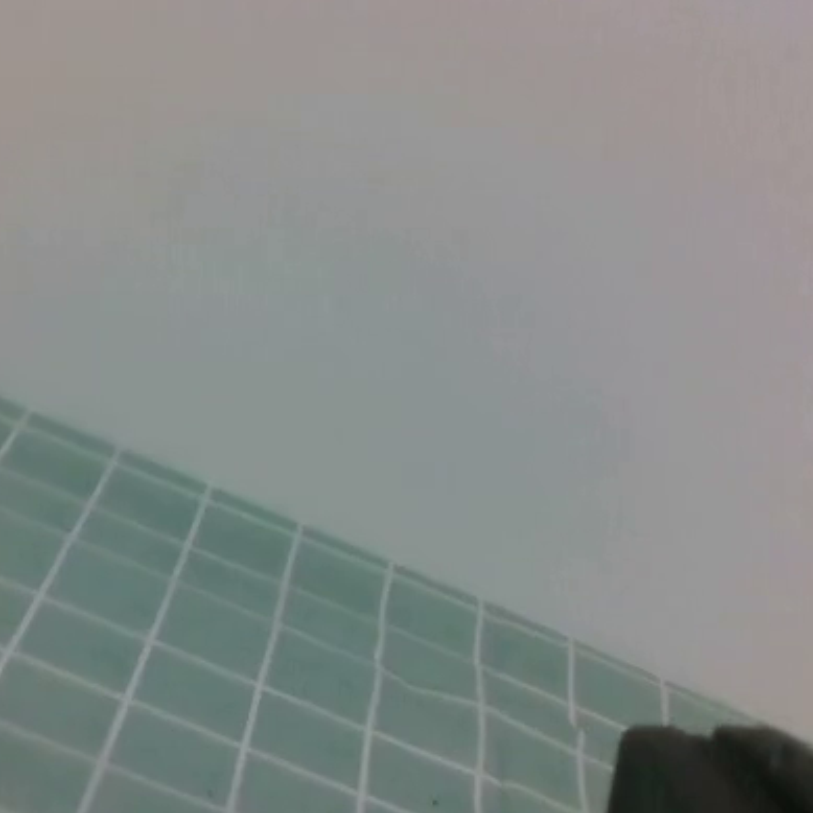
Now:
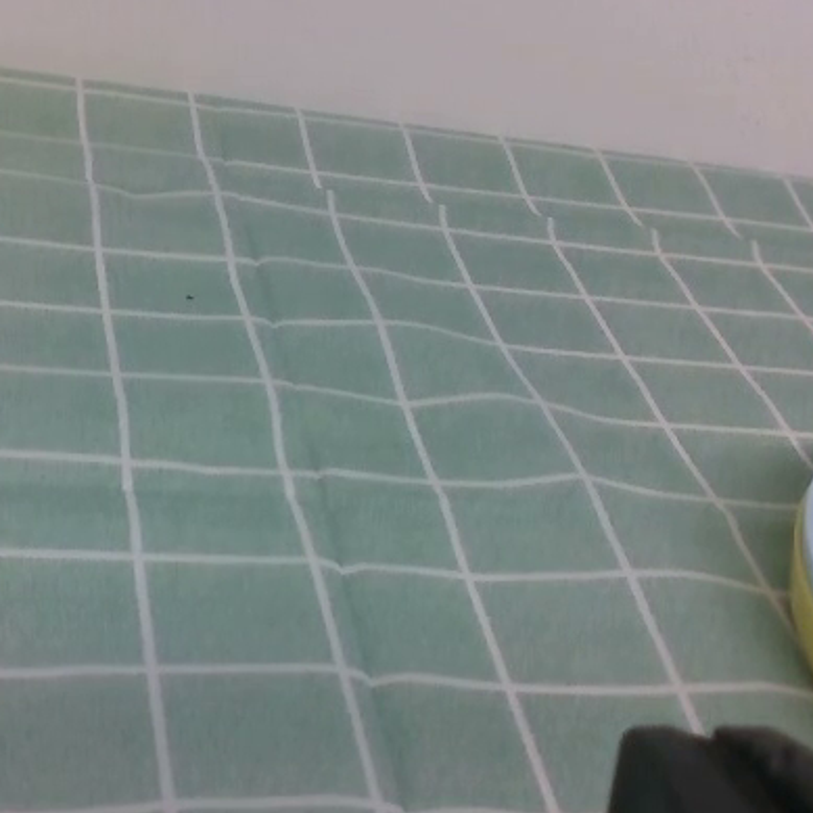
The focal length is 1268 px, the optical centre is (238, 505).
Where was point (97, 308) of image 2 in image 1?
[354, 789]
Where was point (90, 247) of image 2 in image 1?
[363, 727]
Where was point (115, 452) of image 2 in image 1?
out of view
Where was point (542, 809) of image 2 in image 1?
out of view
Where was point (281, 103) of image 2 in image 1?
[558, 629]
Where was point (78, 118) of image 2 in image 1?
[382, 599]
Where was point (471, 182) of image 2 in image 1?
hidden
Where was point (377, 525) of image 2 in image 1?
out of view
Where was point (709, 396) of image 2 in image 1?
out of view
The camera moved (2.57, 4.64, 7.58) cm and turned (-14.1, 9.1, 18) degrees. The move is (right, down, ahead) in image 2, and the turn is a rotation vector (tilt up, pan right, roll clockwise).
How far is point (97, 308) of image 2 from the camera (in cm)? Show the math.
Match in image 1: (354, 789)
Lens distortion: small
Corrected for the turn = (354, 789) rotated by (14.1, -9.1, -18) degrees = (186, 459)
Shift in y = 459 - 308 = 151 px
Pixels from centre = 459 - 505 = -46 px
Depth = (focal length * move down - pixels from centre * move ahead) / shift = (1268 * 4.64 - (-46) * 7.58) / 151 = (5883.52 - (-348.68)) / 151 = 6232.2 / 151 = 41.3 cm
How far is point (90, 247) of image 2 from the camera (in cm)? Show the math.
Match in image 1: (363, 727)
Lens distortion: small
Corrected for the turn = (363, 727) rotated by (14.1, -9.1, -18) degrees = (176, 399)
Shift in y = 399 - 247 = 152 px
Pixels from centre = 399 - 505 = -106 px
Depth = (focal length * move down - pixels from centre * move ahead) / shift = (1268 * 4.64 - (-106) * 7.58) / 152 = (5883.52 - (-803.48)) / 152 = 6687 / 152 = 44.0 cm
